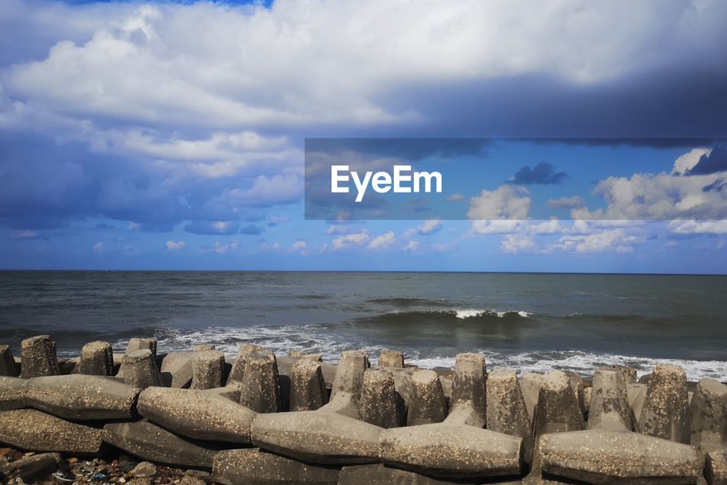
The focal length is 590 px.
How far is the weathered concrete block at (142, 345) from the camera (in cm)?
528.5
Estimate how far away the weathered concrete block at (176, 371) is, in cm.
506.6
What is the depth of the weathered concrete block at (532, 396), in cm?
431.6
